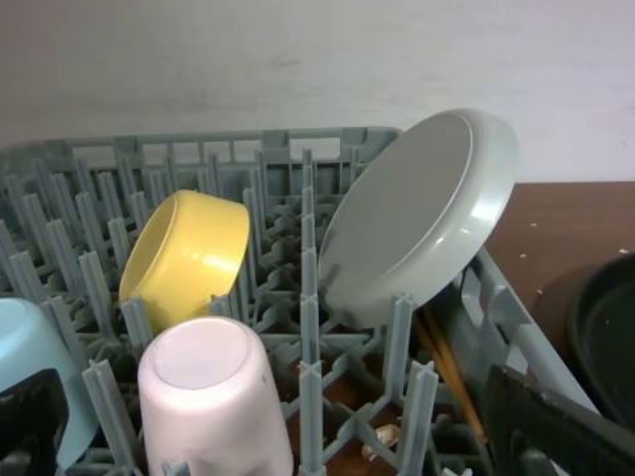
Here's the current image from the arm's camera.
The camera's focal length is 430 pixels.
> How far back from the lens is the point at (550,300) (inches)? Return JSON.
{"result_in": 15.7}
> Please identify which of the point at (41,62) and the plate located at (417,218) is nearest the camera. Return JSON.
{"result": "plate located at (417,218)"}
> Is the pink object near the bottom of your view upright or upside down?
It is upside down, with its base facing up.
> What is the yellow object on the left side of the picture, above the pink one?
It is a yellow cup.
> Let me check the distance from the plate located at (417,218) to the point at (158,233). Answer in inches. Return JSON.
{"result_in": 6.6}
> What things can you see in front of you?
Dish rack, cups, white dish, black round object
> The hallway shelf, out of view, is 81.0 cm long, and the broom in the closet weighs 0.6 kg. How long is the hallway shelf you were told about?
The hallway shelf is 81.0 cm long.
